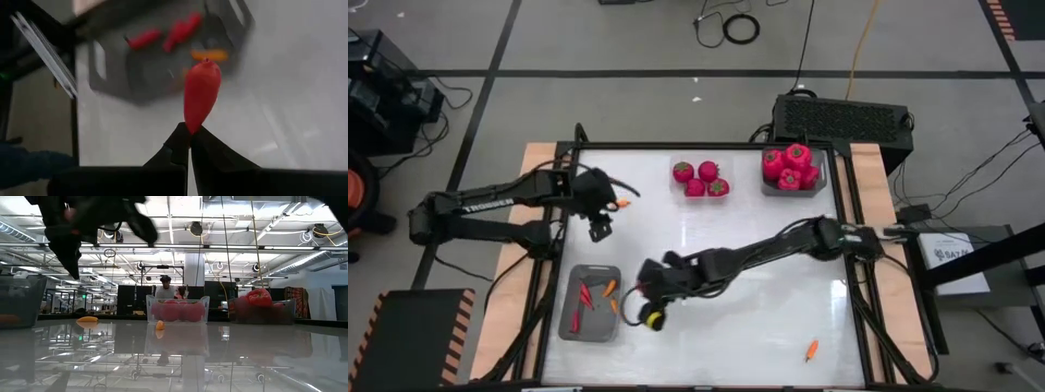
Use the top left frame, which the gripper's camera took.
**Which is farther out, pixel 317,72 or pixel 18,23? Tell me briefly.**
Farther: pixel 18,23

**Which is farther out, pixel 21,106 or pixel 260,96? Tell me briefly.**
Farther: pixel 21,106

**Which is farther out, pixel 140,116 or pixel 320,86? Tell me briefly.**
Farther: pixel 140,116

**Determine whether pixel 130,74 is positioned at a distance of less than 200 millimetres from the camera.**
No.

**dist pixel 320,86 to pixel 21,106? I need it in millimeters. Tell me briefly.**
About 553 millimetres apart.

**Could you tell me how far apart pixel 18,23 and pixel 260,96 really are? I need it in millimeters. Tell me briefly.**
Straight line: 383 millimetres.

